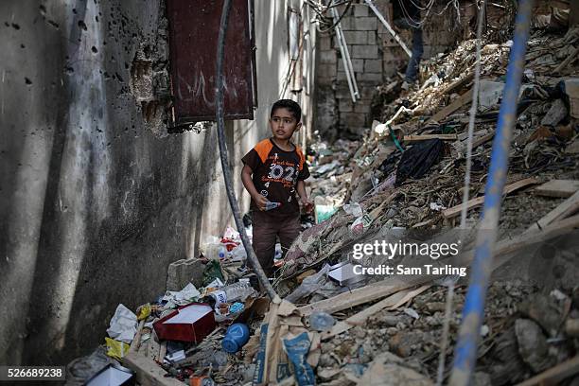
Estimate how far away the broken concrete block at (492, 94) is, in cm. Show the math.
Opposite edges: (482, 79), (482, 110)
Real size ≈ 33.3 cm
Apparent size = 110 - 79 = 31 px
Focal length ≈ 490 px
Depth = focal length * real size / apparent size = 490 * 33.3 / 31 = 526.4 cm
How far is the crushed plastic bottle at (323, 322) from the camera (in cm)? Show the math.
Opposite edges: (308, 321), (336, 321)
Real size ≈ 14.9 cm
Apparent size = 336 - 308 = 28 px
Depth = focal length * real size / apparent size = 490 * 14.9 / 28 = 260.8 cm
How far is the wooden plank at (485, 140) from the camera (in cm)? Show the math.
Opposite edges: (472, 145), (494, 134)
Real size ≈ 21.7 cm
Apparent size = sqrt((494 - 472)^2 + (145 - 134)^2) = 25 px
Depth = focal length * real size / apparent size = 490 * 21.7 / 25 = 425.3 cm
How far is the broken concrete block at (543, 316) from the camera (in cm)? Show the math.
Opposite edges: (523, 300), (560, 329)
Real size ≈ 20.4 cm
Apparent size = sqrt((560 - 523)^2 + (329 - 300)^2) = 47 px
Depth = focal length * real size / apparent size = 490 * 20.4 / 47 = 212.7 cm
